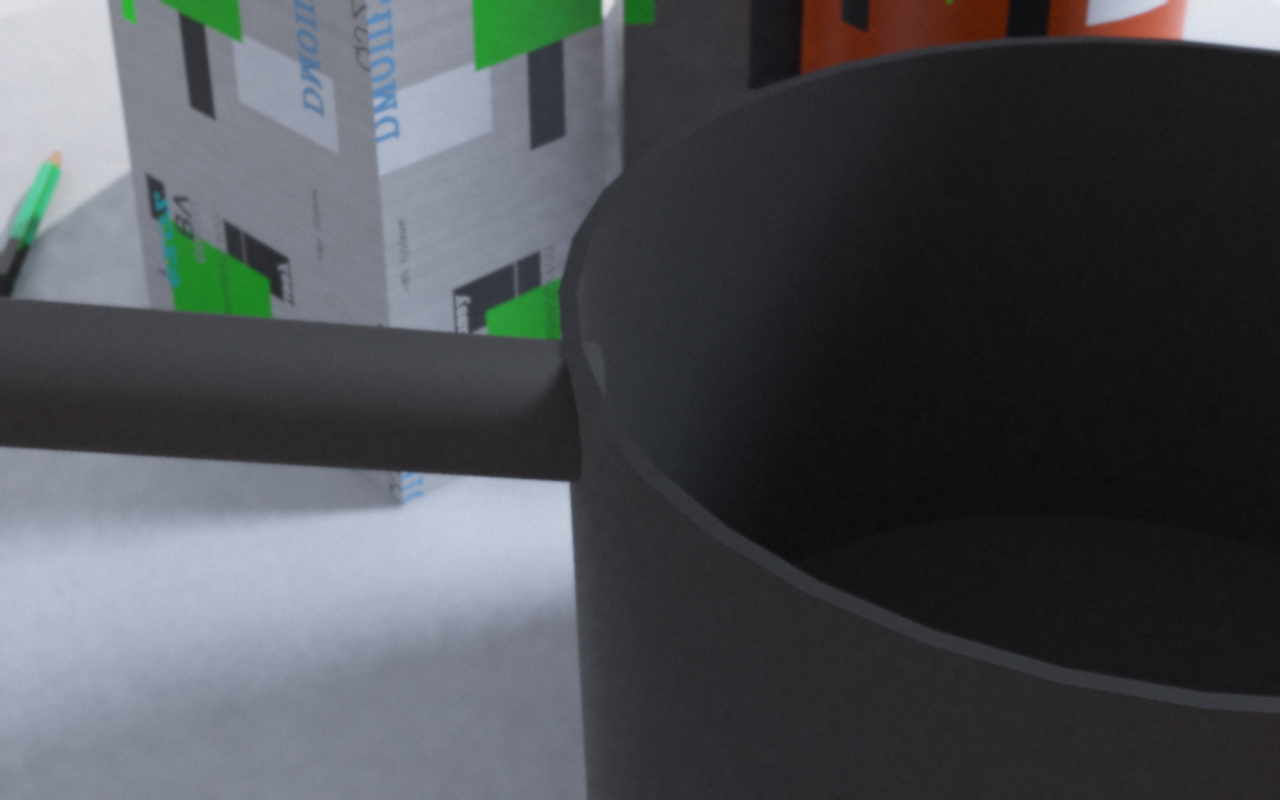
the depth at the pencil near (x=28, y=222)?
I'd estimate 24 inches.
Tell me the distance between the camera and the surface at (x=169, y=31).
Roughly 19 inches from the viewpoint.
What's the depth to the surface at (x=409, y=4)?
Roughly 17 inches.
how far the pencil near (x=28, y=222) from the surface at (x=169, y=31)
Roughly 5 inches.
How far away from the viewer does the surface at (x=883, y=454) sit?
That's 19 inches.
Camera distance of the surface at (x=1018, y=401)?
Roughly 19 inches from the viewpoint.
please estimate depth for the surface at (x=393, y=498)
Depth: 20 inches.
